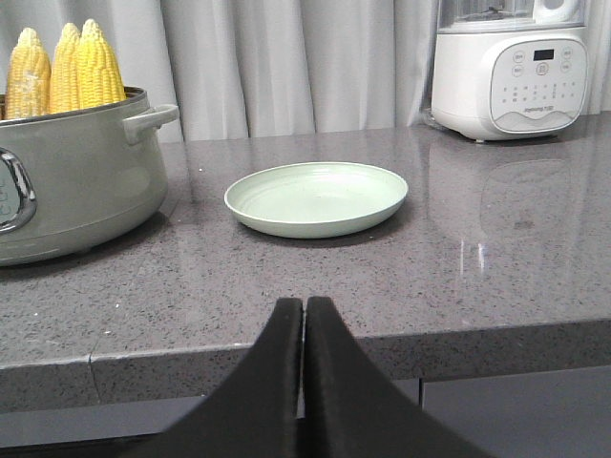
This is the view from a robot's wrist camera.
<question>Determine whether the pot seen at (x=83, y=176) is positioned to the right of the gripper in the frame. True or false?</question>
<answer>false</answer>
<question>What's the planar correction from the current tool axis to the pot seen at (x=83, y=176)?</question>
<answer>Go 18.7 cm to the left and 4.8 cm down.</answer>
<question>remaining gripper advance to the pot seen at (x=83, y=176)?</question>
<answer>The pot seen at (x=83, y=176) is 30.3 cm ahead.</answer>
